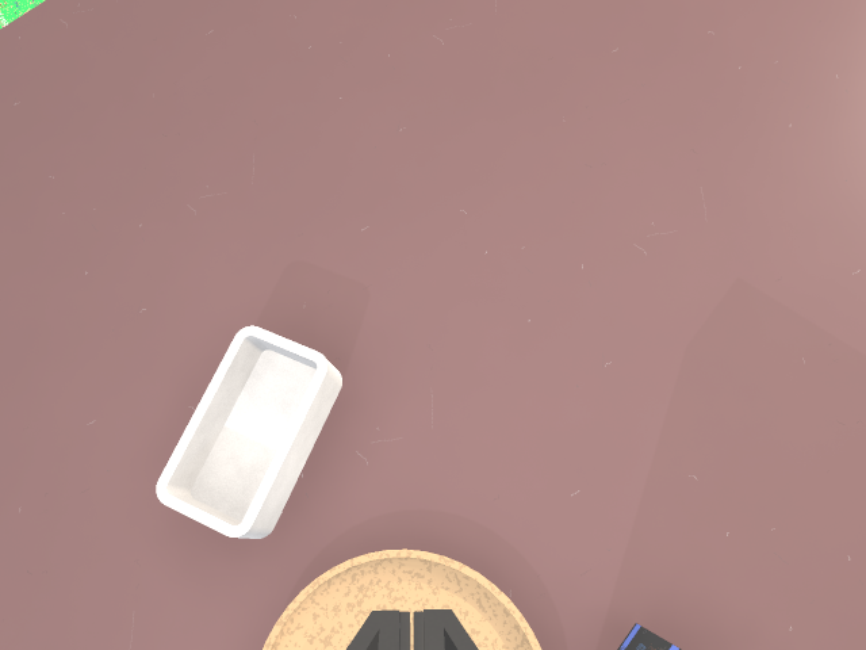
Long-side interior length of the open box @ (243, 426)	3.3 in
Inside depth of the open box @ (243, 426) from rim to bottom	1.0 in
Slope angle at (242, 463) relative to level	0 deg
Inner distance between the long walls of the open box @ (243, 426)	1.7 in
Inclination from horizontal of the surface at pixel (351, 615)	0 deg
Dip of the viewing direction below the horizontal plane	70 deg
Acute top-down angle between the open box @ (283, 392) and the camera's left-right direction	66 deg
